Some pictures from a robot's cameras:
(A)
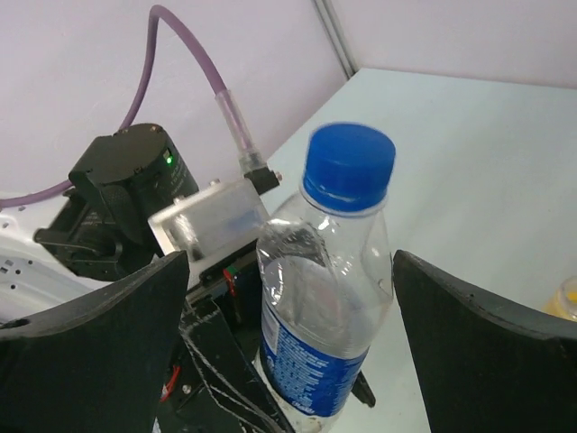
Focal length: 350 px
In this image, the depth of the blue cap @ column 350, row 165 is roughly 0.106 m.
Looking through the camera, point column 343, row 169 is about 0.107 m away.
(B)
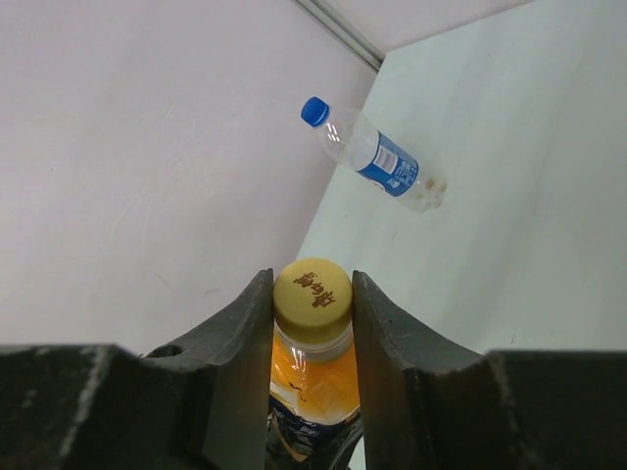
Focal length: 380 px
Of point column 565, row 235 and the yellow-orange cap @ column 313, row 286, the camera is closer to the yellow-orange cap @ column 313, row 286.
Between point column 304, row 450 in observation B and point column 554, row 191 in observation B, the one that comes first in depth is point column 304, row 450 in observation B.
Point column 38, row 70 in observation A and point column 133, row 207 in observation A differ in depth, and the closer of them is point column 133, row 207 in observation A.
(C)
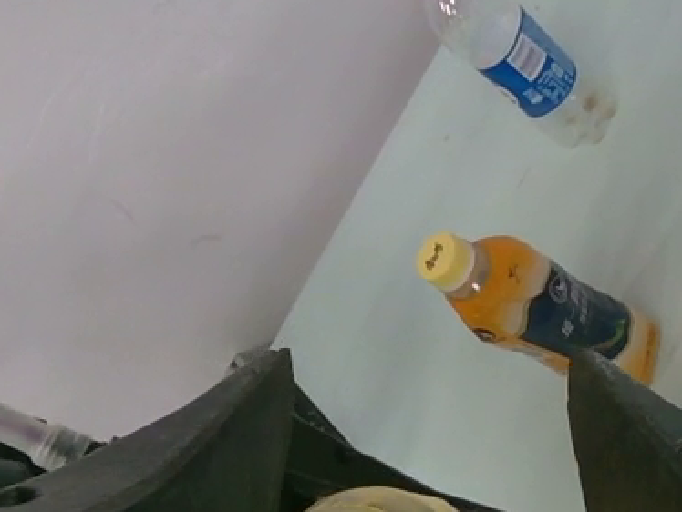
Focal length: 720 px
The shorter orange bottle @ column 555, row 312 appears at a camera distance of 0.416 m.
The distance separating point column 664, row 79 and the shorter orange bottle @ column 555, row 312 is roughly 0.296 m.
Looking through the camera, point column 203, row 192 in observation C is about 0.865 m away.
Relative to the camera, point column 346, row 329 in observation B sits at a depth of 0.134 m.
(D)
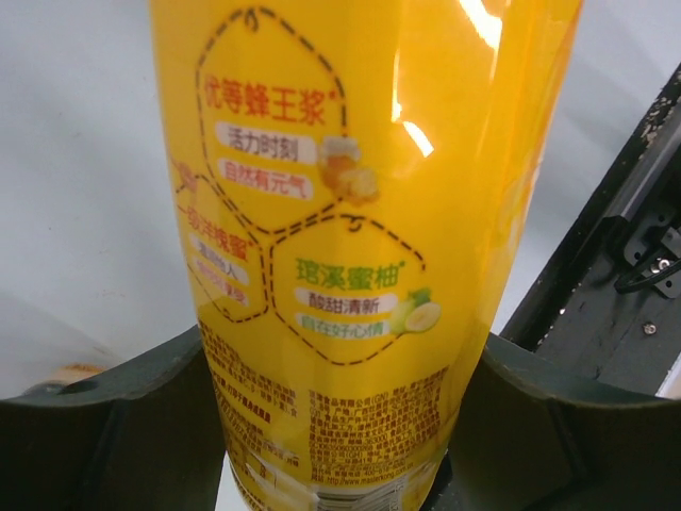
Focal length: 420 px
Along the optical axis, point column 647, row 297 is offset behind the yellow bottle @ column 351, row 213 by 0.300 m.
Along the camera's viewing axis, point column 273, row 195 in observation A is 0.788 m out.
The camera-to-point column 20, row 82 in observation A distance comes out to 0.614 m.
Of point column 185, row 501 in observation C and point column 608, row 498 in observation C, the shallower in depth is point column 185, row 501 in observation C.
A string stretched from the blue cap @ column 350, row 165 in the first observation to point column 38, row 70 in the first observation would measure 0.740 m.
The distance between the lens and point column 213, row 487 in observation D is 0.110 m.
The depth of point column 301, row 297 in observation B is 0.132 m.
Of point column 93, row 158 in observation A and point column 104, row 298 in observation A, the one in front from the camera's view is point column 104, row 298 in observation A.
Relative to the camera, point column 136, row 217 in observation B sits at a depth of 0.683 m.
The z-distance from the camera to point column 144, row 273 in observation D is 0.288 m.
